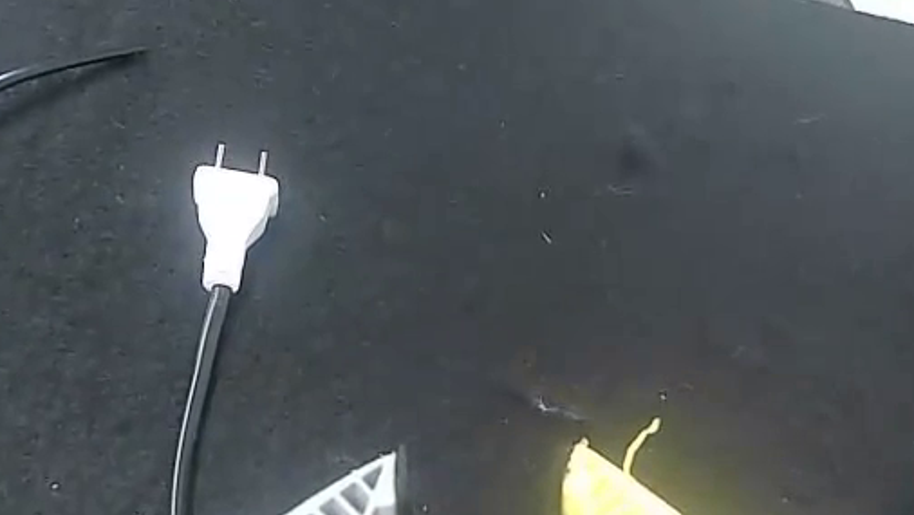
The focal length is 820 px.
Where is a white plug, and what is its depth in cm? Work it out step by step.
Position in the image: (237, 201)
Edge pixels: (199, 217), (270, 217)
Apparent span = 270 - 199 = 71 px
Physical span ≈ 1.9 cm
Depth = focal length × physical span / apparent span = 820 × 1.9 / 71 = 21.9 cm
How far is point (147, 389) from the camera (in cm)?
20.5
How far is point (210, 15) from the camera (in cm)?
30.3
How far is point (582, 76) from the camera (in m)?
0.333
